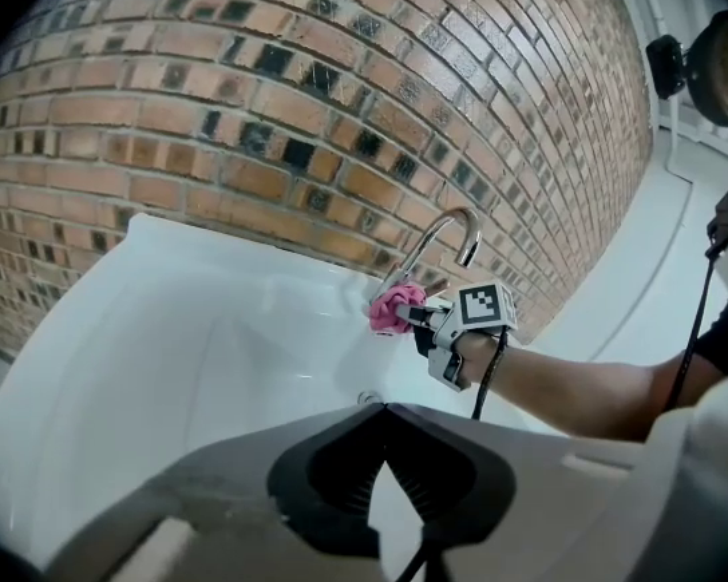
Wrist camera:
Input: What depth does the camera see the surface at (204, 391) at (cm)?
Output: 19.7
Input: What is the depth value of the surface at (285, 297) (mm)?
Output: 342
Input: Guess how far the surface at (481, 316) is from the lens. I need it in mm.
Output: 236
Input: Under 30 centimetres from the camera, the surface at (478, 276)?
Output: No.
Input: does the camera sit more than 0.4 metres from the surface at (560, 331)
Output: Yes.
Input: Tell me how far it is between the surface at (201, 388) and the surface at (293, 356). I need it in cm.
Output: 13.3
